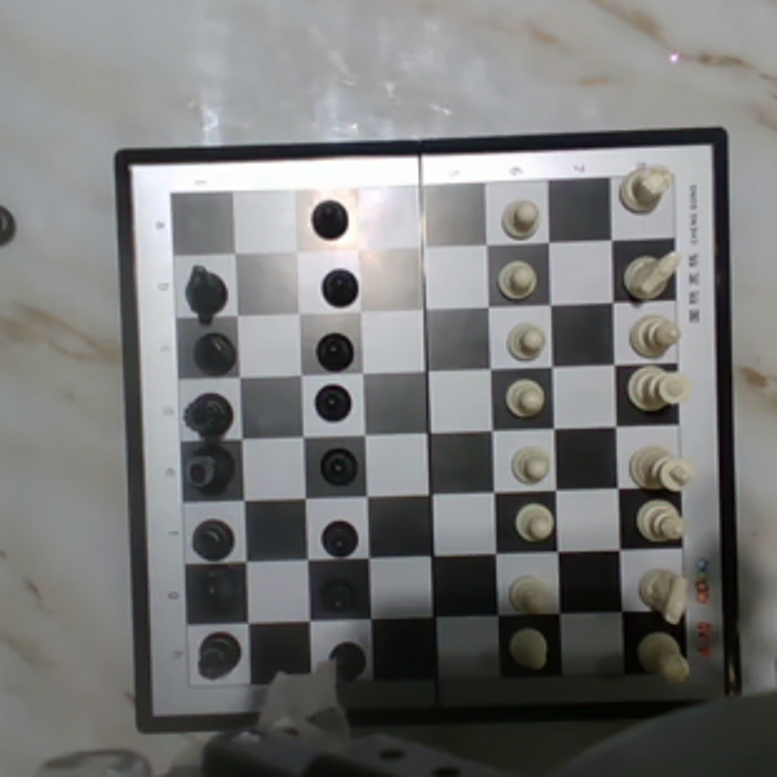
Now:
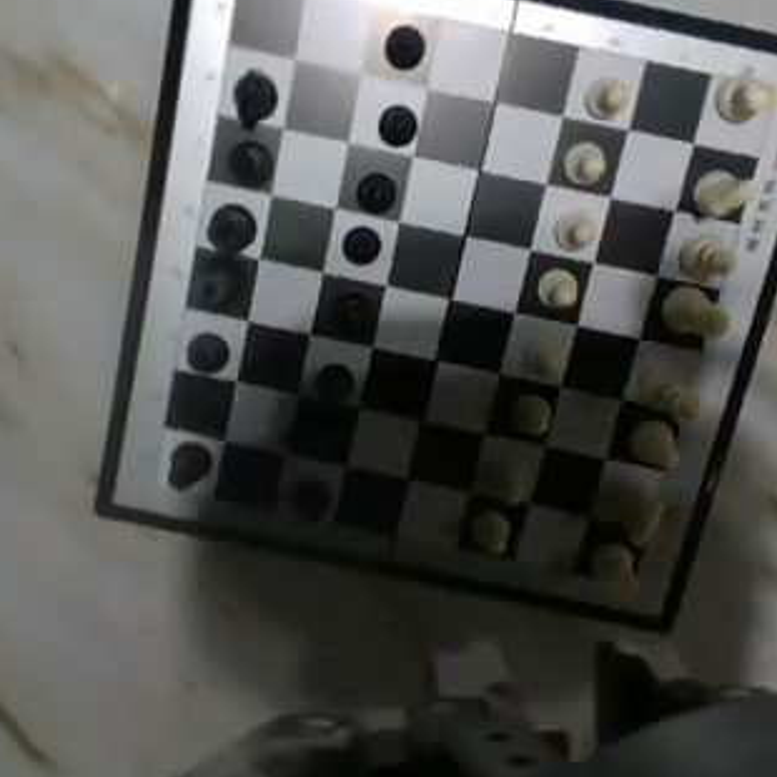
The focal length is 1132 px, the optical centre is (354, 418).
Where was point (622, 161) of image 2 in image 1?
[551, 270]
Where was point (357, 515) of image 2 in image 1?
[394, 666]
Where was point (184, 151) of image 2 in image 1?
[152, 356]
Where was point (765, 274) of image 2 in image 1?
[715, 338]
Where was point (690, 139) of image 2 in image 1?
[607, 236]
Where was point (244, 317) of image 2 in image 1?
[239, 497]
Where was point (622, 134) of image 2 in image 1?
[544, 247]
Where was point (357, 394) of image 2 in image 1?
[363, 545]
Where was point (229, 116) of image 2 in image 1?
[186, 316]
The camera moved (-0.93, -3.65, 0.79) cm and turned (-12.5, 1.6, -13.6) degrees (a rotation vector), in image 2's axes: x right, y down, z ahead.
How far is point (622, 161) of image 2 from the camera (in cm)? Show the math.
In image 1: (551, 270)
Lens distortion: small
Without the rotation = (551, 270) rotated by (12.5, -1.6, 13.6) degrees = (588, 61)
Disparity in y = 61 - 161 = -100 px
Pixels from centre = 61 - 418 = -357 px
Depth = (focal length · move down - pixels from centre · move ahead) / disparity = (1132 · (-3.65) - (-357) · 0.79) / (-100) = (-4131.8 - (-282.03)) / (-100) = -3849.77 / (-100) = 38.5 cm
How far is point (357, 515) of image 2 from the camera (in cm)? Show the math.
In image 1: (394, 666)
Lens distortion: small
Without the rotation = (394, 666) rotated by (12.5, -1.6, 13.6) degrees = (333, 416)
Disparity in y = 416 - 515 = -99 px
Pixels from centre = 416 - 418 = -2 px
Depth = (focal length · move down - pixels from centre · move ahead) / disparity = (1132 · (-3.65) - (-2) · 0.79) / (-99) = (-4131.8 - (-1.58)) / (-99) = -4130.22 / (-99) = 41.7 cm
